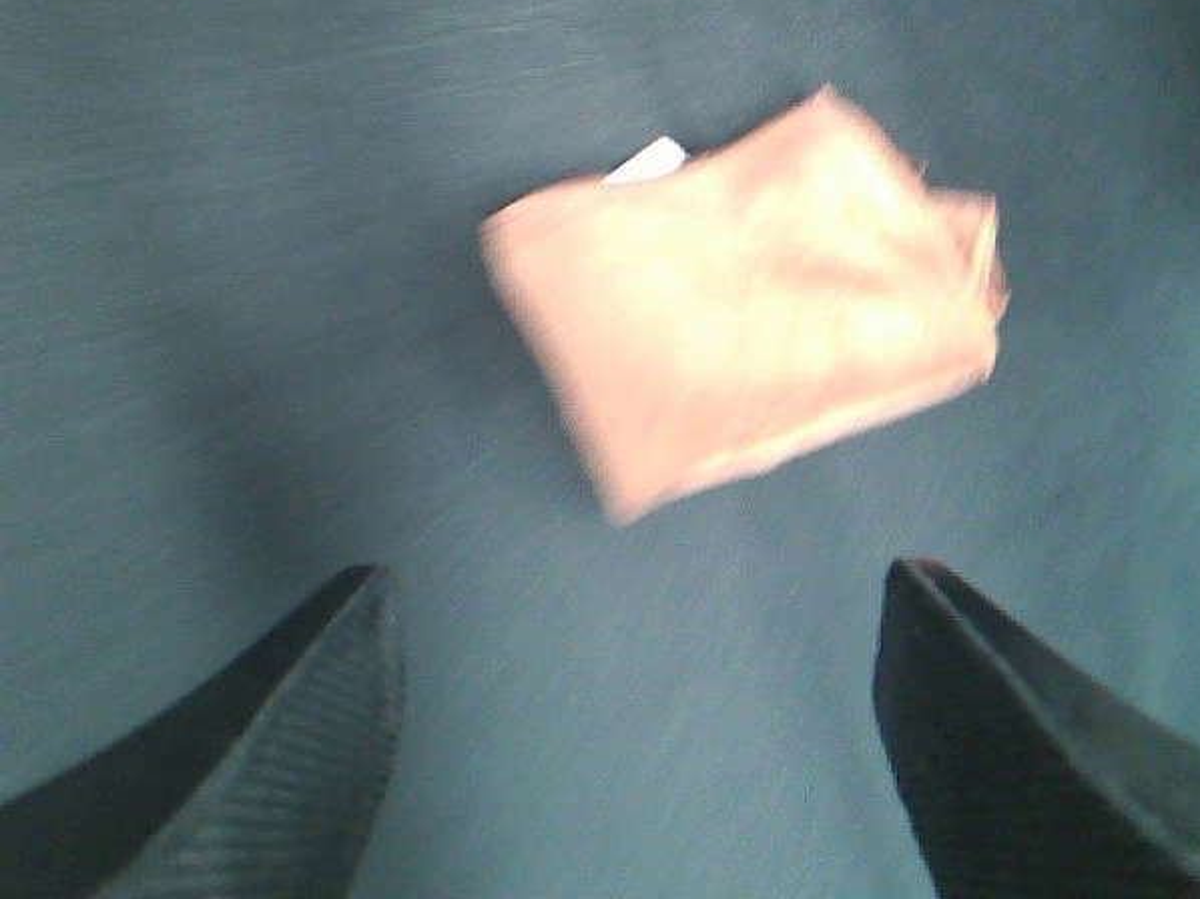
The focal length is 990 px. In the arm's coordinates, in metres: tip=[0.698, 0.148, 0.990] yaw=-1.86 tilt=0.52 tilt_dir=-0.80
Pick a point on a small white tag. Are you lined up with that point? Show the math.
Small white tag: at (663, 157)
Going straight down, the gripper lands at: (435, 513)
Gap right in the image ~ 0.087 m
Gap up in the image ~ 0.144 m
Image right, in the arm's axes = (cos(yaw), sin(yaw)) = (cos(-1.86), sin(-1.86)) = (-0.285, -0.958)
Image up, in the arm's axes = (-sin(yaw), cos(yaw)) = (0.958, -0.285)
Move = gap right * image right + gap up * image up = 0.087 * (-0.285, -0.958) + 0.144 * (0.958, -0.285) = (0.113, -0.124) m
Target = tip + move = (0.698, 0.148) + (0.113, -0.124) = (0.811, 0.024) m
Length of the move = sqrt(0.113**2 + (-0.124)**2) = 0.168 m
Lined up (within 0.02 m)? 0.168 >= 0.02, so no
